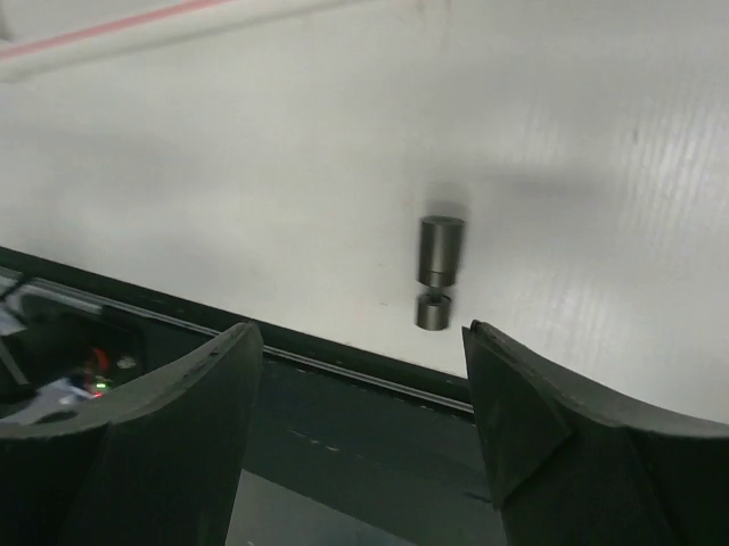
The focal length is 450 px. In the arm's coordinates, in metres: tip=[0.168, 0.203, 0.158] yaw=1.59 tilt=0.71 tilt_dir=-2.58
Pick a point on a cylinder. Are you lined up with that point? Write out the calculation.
Cylinder: pixel (441, 232)
Going straight down, the gripper lands at: (453, 248)
Offset right in the image ≈ -0.007 m
Offset up in the image ≈ 0.010 m
Image right, in the arm's axes = (cos(yaw), sin(yaw)) = (cos(1.59), sin(1.59)) = (-0.019, 1.000)
Image up, in the arm's axes = (-sin(yaw), cos(yaw)) = (-1.000, -0.019)
Move = offset right × image right + offset up × image up = -0.007 × (-0.019, 1.000) + 0.010 × (-1.000, -0.019) = (-0.010, -0.007) m
Target = tip + move = (0.168, 0.203) + (-0.010, -0.007) = (0.158, 0.196) m
Length of the move = √((-0.010)² + (-0.007)²) = 0.012 m
Lined up (within 0.02 m)? 0.012 < 0.02, so yes
